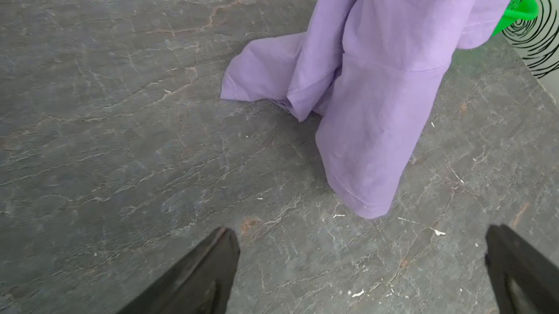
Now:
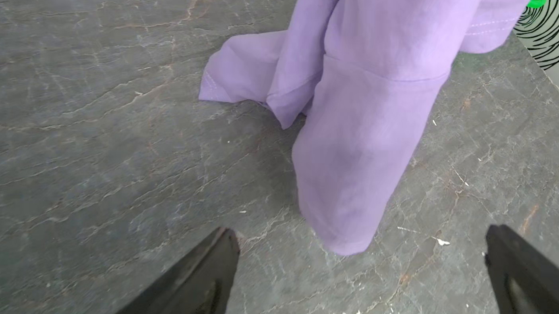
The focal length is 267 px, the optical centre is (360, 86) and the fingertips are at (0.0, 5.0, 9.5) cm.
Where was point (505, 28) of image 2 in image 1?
[489, 27]
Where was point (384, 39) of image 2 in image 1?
[400, 40]
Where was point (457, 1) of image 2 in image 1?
[456, 11]
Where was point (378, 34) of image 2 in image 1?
[394, 37]
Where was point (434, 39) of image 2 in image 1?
[440, 39]
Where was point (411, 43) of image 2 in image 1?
[423, 43]
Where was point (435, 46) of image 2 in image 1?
[441, 44]
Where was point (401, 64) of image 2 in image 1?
[415, 59]
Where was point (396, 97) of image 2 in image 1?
[412, 84]
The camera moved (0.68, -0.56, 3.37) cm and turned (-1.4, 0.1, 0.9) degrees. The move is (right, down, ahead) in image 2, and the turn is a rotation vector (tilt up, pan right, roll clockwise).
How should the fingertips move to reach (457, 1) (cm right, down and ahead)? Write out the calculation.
In image 1: (456, 11)
Lens distortion: small, but non-square pixels can throw off triangulation
Estimated depth ≈ 11.2 cm
Right of the camera ≈ 4.1 cm
Down from the camera ≈ -3.4 cm
Offset = (right, down, depth) - fingertips = (4.1, -3.4, 11.2) - (0.0, 5.0, 9.5) = (4.1, -8.4, 1.7) cm
Between the fingers? no
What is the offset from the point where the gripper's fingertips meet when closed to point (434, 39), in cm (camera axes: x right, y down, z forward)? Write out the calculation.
In image 1: (440, 39)
Lens distortion: small
With the camera's turn undone = (440, 39) rotated by (1.4, -0.1, -0.9) degrees = (439, 31)
Shift in y = 31 - 39 = -8 px, too small to triangulate
Estimated depth ≈ 12.0 cm
Right of the camera = (x - centre x) · depth / focal length = (434 - 360) · 12.0 / 267 = 3.3 cm
Down from the camera = (y - centre y) · depth / focal length = (39 - 86) · 12.0 / 267 = -2.1 cm
Offset = (right, down, depth) - fingertips = (3.3, -2.1, 12.0) - (0.0, 5.0, 9.5) = (3.3, -7.1, 2.5) cm
Between the fingers? no
